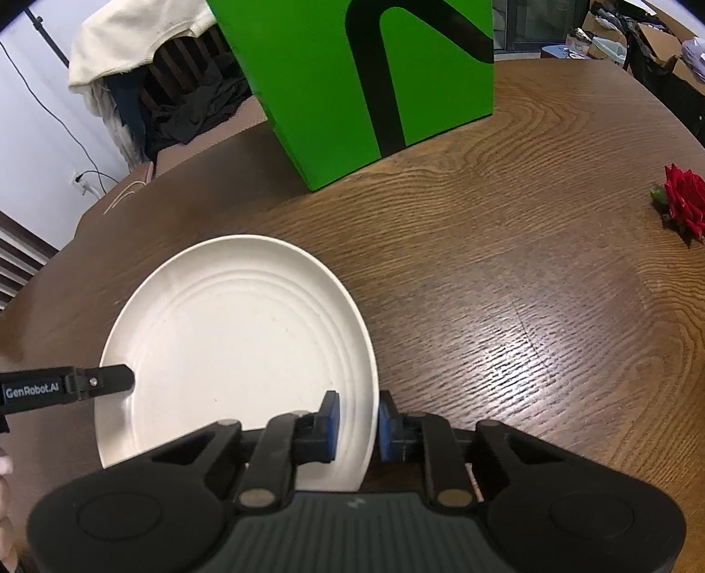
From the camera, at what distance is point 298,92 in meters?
0.18

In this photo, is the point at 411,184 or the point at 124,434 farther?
the point at 411,184

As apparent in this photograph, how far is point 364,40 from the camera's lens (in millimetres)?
164

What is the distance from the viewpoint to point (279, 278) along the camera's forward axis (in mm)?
183

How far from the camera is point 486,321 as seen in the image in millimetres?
176

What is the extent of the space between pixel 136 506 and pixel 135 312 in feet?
0.59

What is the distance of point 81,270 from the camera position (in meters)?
0.29

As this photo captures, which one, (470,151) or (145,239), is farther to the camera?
(145,239)

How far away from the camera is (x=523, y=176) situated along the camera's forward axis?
21.3cm

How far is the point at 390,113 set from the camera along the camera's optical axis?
21.5cm

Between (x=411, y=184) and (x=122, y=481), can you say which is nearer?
(x=122, y=481)

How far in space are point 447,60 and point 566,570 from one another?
263 mm

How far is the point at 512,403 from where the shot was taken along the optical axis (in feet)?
0.51

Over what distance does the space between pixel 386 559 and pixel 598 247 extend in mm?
223

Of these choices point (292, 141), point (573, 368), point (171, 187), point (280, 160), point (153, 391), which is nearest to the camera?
point (573, 368)

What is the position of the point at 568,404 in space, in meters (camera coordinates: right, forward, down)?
(0.117, 0.146, 0.061)

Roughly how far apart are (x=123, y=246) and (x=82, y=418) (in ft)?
0.56

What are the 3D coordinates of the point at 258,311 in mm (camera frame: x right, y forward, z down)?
(-52, 182, 13)

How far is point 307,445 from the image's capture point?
0.09m

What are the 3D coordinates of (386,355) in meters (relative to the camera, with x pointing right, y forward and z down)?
(0.018, 0.180, 0.038)

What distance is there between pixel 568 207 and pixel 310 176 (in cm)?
18.5

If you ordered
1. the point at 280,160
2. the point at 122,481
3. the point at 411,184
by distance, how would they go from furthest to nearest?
the point at 280,160, the point at 411,184, the point at 122,481

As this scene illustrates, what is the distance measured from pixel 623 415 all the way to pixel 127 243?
0.42 meters
